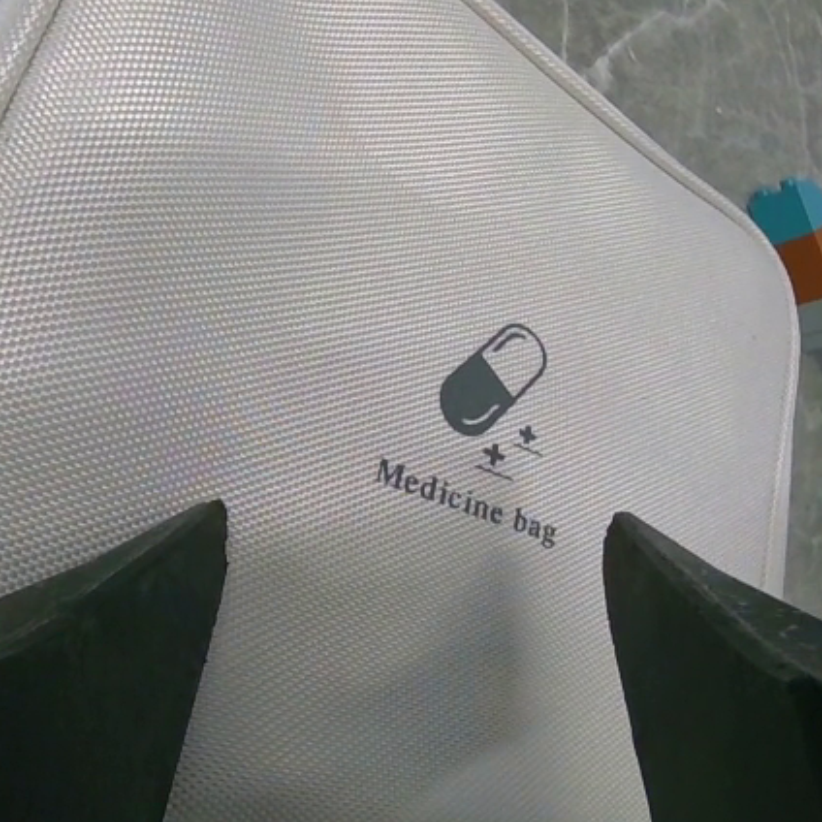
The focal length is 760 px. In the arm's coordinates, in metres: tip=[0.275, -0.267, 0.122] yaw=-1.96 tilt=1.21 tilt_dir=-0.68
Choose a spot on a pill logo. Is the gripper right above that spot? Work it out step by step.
Pill logo: at (489, 382)
Going straight down, the gripper lands at: (366, 531)
Error right in the picture ~ 0.032 m
Error up in the picture ~ 0.039 m
Picture right, in the arm's axes = (cos(yaw), sin(yaw)) = (cos(-1.96), sin(-1.96)) = (-0.379, -0.925)
Picture up, in the arm's axes = (-sin(yaw), cos(yaw)) = (0.925, -0.379)
Move = error right * picture right + error up * picture up = 0.032 * (-0.379, -0.925) + 0.039 * (0.925, -0.379) = (0.024, -0.044) m
Target = tip + move = (0.275, -0.267) + (0.024, -0.044) = (0.299, -0.311) m
Length of the move = sqrt(0.024**2 + (-0.044)**2) = 0.050 m
Lined up (within 0.02 m)? 0.050 >= 0.02, so no
